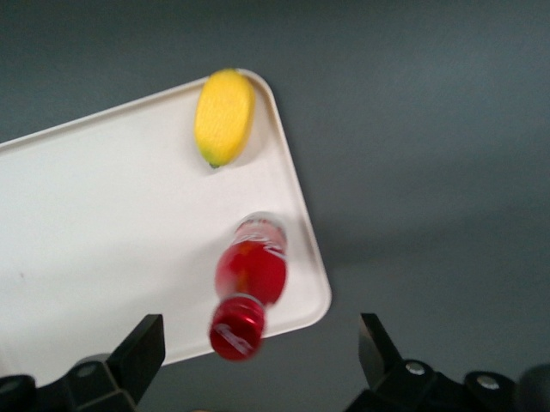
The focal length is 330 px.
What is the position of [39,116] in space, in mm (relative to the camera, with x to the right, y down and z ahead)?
(-233, -88, 319)

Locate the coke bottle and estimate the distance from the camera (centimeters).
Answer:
(249, 287), 20.5 centimeters

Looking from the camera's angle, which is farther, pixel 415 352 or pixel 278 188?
pixel 415 352

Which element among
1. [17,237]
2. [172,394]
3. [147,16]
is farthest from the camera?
[172,394]

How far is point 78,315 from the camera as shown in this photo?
350 millimetres

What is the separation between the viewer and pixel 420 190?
33.7cm

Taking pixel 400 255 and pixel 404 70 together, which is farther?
pixel 400 255

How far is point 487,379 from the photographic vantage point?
3.45 inches

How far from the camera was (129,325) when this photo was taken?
0.353m

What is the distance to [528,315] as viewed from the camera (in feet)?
1.184

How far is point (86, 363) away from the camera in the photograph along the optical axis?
0.098m

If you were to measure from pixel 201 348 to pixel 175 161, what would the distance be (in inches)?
7.98

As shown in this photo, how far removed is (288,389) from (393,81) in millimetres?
346

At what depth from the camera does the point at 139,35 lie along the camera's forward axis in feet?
1.014

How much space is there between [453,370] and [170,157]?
0.386m

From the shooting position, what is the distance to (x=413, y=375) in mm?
91

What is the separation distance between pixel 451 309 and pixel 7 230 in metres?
0.474

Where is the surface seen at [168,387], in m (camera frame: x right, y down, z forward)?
(-0.124, 0.203, 0.367)
